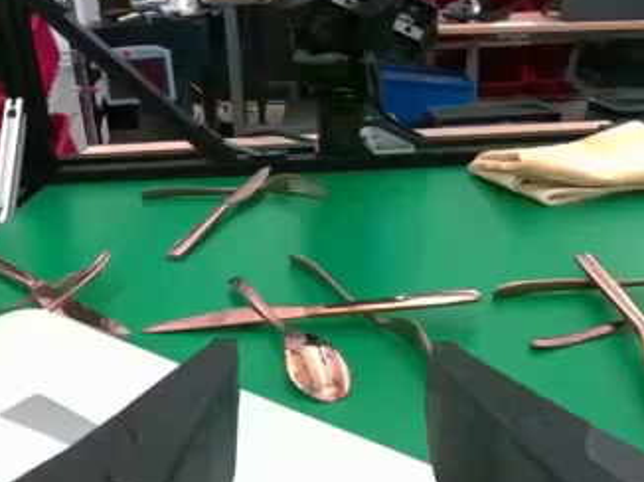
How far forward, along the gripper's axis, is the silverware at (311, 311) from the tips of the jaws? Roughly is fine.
30 centimeters
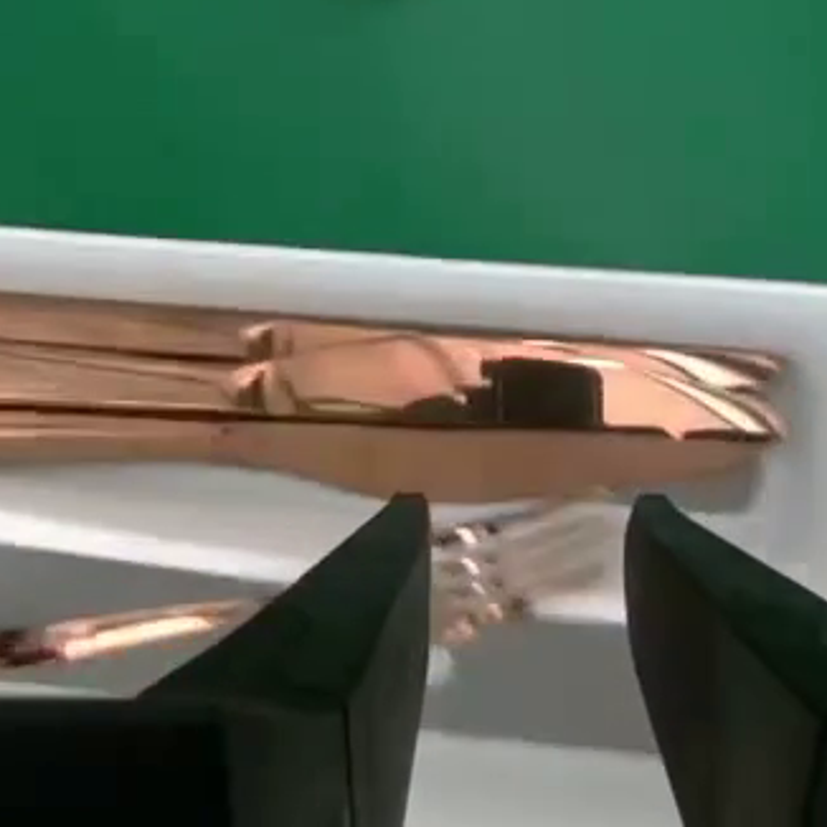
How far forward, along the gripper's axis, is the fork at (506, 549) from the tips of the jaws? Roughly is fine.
6 centimeters
